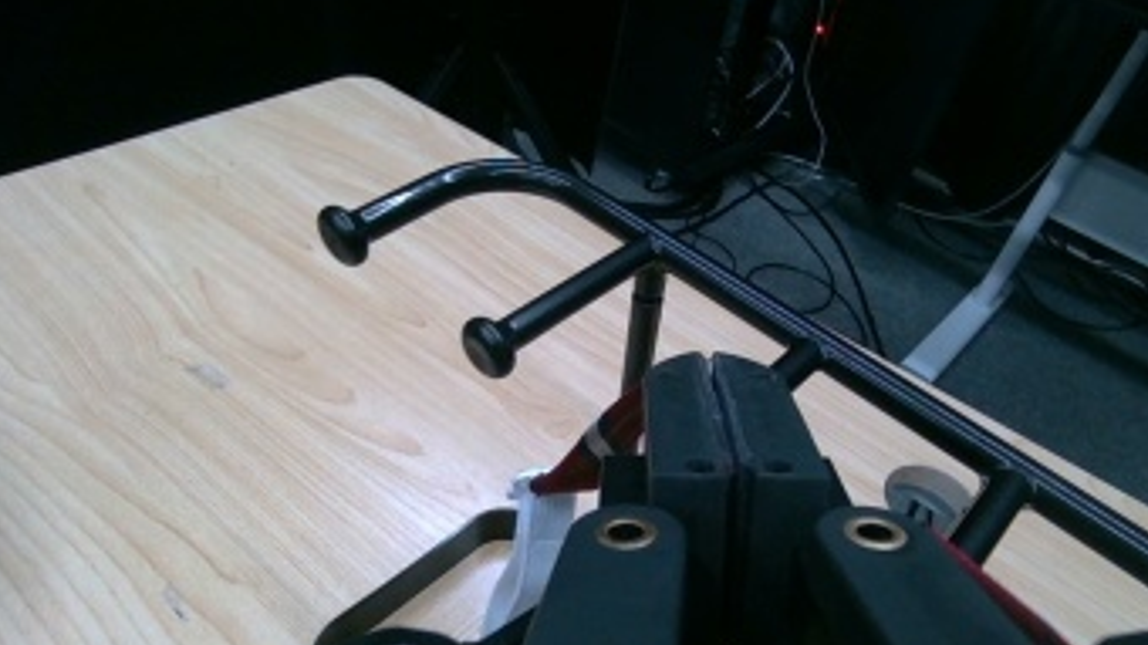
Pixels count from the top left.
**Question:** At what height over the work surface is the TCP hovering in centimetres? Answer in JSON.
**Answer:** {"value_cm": 20.2}

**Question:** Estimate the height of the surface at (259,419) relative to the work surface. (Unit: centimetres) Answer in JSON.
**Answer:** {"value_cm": 0.0}

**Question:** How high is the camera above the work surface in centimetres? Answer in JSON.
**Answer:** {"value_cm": 28.6}

